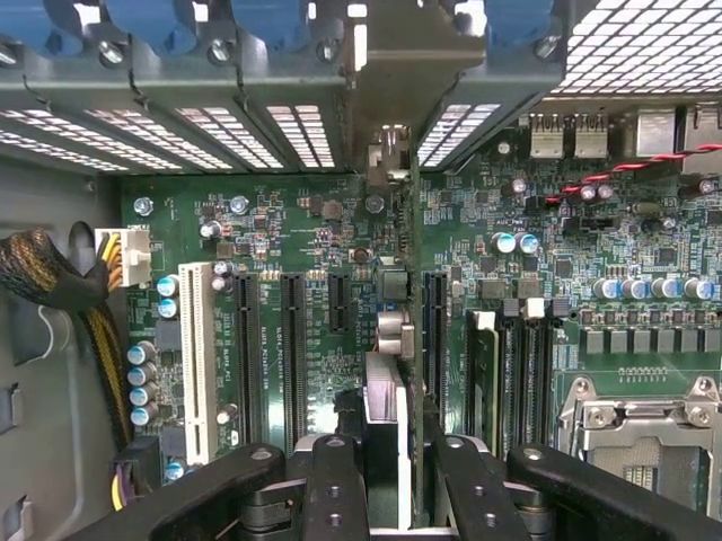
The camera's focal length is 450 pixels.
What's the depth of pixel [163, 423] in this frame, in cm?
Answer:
Approx. 19.8 cm.
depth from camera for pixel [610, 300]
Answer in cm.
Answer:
Approx. 19.5 cm.
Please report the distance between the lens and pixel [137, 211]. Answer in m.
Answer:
Approx. 0.191 m.
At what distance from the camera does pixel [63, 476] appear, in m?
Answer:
Approx. 0.164 m.
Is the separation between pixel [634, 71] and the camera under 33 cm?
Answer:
Yes.
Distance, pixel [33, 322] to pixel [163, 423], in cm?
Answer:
Approx. 7.5 cm.
